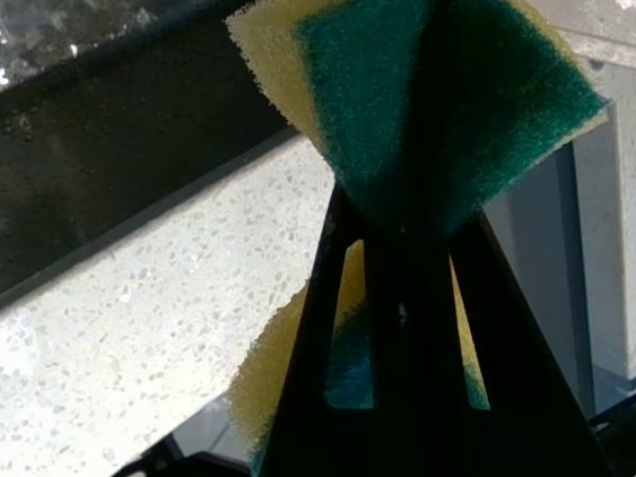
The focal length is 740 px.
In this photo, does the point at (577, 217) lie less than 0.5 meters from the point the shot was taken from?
nope
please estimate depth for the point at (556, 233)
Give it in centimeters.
61 centimeters from the camera.
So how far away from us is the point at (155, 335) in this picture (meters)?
The depth is 0.33 meters.
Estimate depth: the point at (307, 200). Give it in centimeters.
About 36 centimeters.
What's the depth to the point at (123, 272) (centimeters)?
Roughly 31 centimeters from the viewpoint.
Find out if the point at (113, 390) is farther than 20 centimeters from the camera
yep
